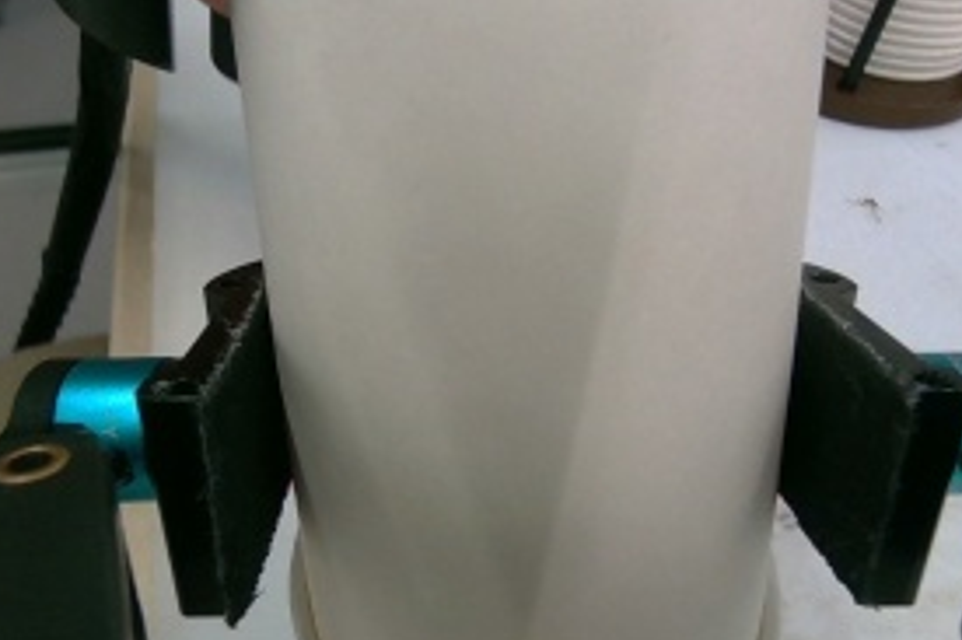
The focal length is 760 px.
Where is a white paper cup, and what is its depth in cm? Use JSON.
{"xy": [533, 285], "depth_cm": 7.1}
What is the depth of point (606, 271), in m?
0.071
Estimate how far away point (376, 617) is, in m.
0.092
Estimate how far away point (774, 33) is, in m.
0.069
